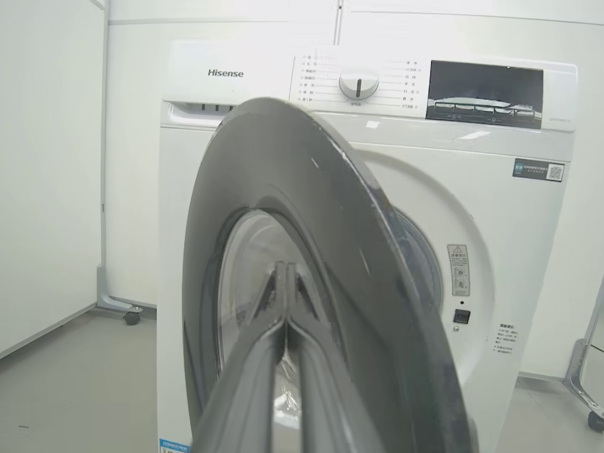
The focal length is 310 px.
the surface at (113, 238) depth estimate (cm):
119
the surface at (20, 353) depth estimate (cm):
93
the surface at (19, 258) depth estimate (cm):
84
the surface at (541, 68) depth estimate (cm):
41
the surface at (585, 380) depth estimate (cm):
119
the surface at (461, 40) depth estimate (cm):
95
